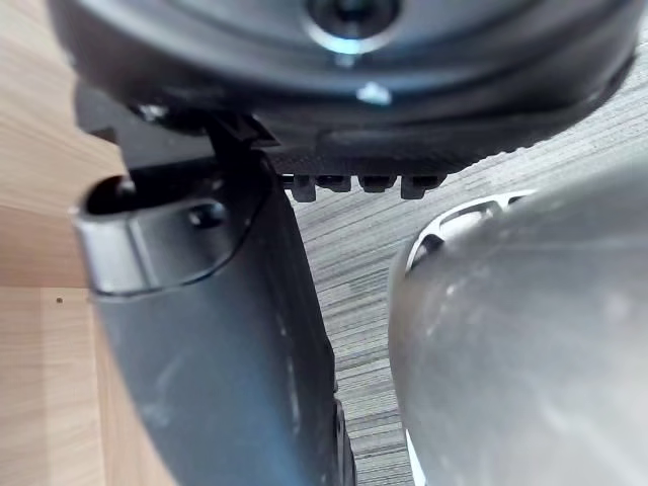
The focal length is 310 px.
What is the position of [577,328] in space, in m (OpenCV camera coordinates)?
(0.070, 0.022, 0.086)

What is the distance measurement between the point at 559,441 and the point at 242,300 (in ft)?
0.280

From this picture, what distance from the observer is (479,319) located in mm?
113

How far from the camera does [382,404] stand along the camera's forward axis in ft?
1.915

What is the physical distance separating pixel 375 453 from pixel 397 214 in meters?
0.461

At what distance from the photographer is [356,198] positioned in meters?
0.663

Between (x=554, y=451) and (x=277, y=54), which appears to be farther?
(x=554, y=451)

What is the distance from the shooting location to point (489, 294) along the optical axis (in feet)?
0.388

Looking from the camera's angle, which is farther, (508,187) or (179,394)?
(508,187)

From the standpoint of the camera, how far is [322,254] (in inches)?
26.54

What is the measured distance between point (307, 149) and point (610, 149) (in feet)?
2.176

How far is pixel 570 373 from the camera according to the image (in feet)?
0.258

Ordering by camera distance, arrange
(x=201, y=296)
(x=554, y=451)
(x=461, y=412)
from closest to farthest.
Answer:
1. (x=201, y=296)
2. (x=554, y=451)
3. (x=461, y=412)

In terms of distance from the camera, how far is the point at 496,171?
56.6 centimetres

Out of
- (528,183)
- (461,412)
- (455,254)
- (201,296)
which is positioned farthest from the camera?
(528,183)

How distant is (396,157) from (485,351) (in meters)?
0.073

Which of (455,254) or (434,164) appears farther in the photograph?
(455,254)

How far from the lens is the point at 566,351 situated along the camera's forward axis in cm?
8.3

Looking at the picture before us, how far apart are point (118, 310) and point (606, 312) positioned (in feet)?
0.376

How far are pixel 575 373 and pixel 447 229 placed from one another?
7.07 inches

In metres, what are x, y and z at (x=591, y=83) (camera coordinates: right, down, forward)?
(0.047, -0.030, 0.053)

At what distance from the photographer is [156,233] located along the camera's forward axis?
0.115ft

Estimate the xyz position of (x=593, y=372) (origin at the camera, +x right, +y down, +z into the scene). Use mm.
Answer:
(66, 30, 75)
